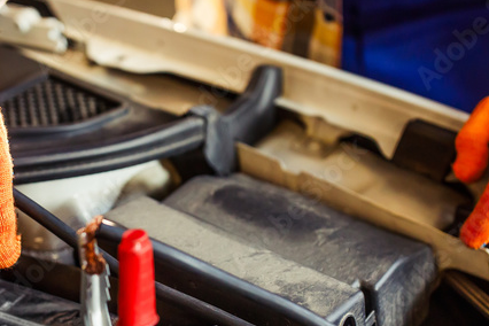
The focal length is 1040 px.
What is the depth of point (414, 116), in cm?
79.6
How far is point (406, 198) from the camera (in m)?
0.773
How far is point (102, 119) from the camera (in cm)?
79.5
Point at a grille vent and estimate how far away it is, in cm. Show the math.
Location: (54, 106)
Edges: (2, 110), (114, 101)
Span in the image = √((114 - 2)² + (110 - 101)²) = 112 px
Actual span ≈ 8.7 cm
Distance from the camera = focal length × actual span / span in the image = 1040 × 8.7 / 112 = 80.8 cm
